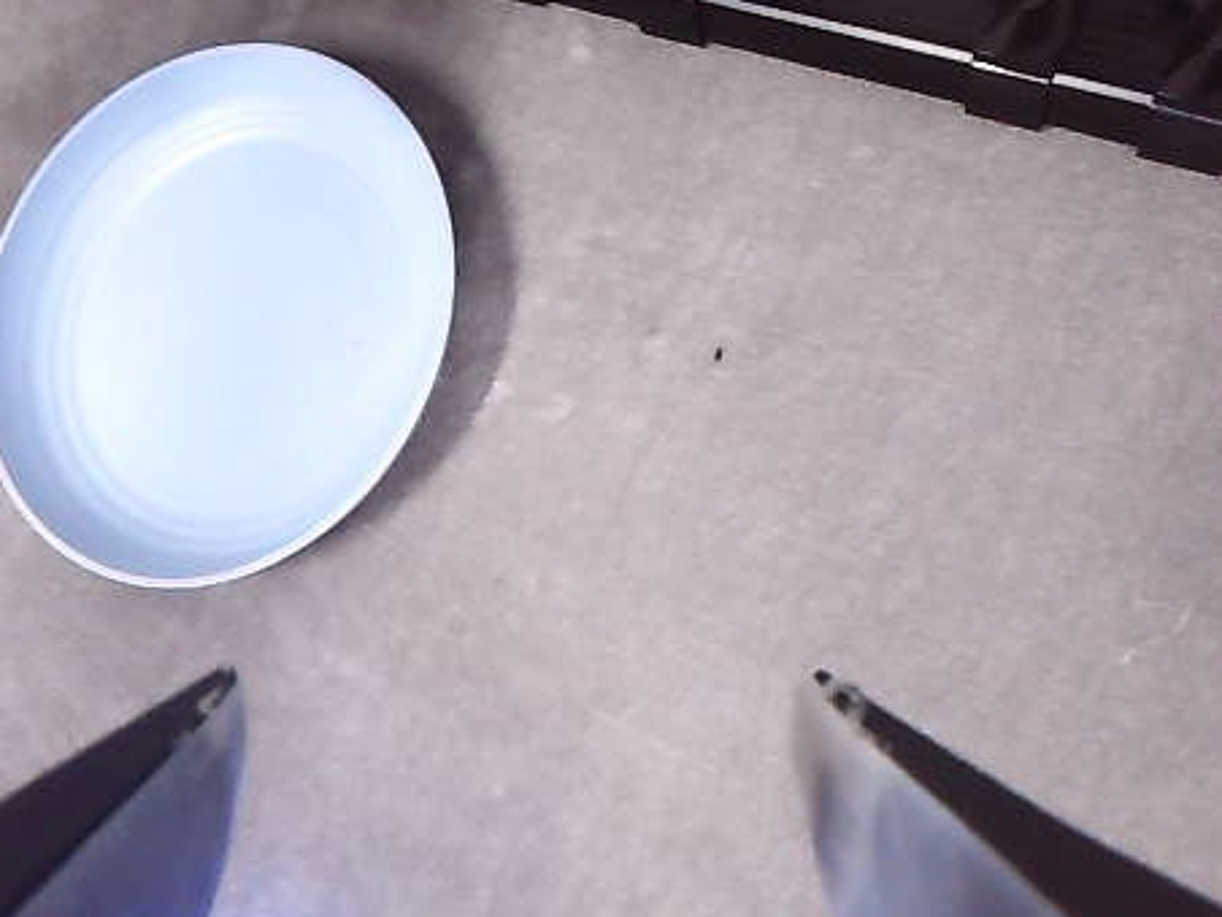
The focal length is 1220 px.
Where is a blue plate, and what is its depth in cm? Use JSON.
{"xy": [217, 309], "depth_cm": 46.2}
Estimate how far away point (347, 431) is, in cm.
43.2
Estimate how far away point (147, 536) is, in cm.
44.5
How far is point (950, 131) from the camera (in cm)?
37.8
